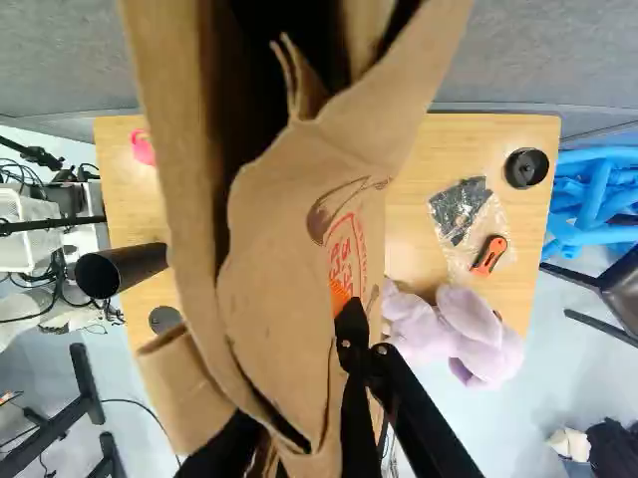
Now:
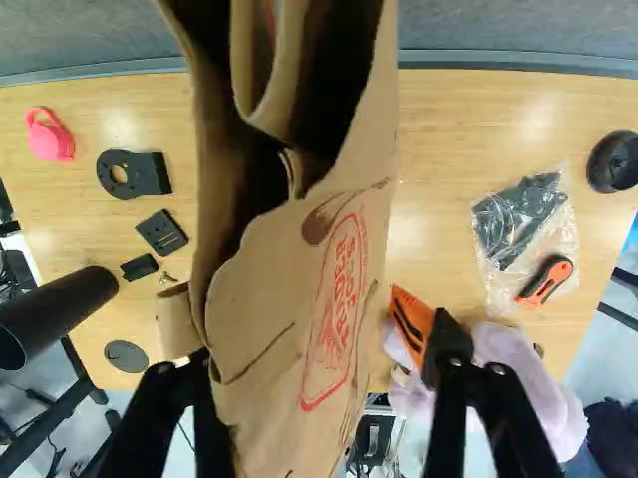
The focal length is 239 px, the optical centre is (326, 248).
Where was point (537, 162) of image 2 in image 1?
[468, 169]
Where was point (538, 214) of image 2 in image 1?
[475, 204]
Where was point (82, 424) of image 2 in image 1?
[74, 447]
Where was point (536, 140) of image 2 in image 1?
[465, 155]
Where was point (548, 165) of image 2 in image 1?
[476, 171]
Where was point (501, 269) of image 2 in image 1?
[454, 245]
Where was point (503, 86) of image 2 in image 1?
[439, 122]
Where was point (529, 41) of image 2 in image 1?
[453, 96]
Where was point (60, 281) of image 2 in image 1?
[139, 245]
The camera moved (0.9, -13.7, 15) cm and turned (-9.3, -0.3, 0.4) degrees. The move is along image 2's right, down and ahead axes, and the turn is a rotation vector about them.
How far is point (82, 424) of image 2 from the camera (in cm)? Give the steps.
Match in image 1: (74, 447)
Lens distortion: too large to triangulate
Depth ≈ 165.1 cm
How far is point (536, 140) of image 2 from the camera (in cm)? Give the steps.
Match in image 1: (465, 155)
Lens distortion: too large to triangulate
Depth ≈ 33.8 cm
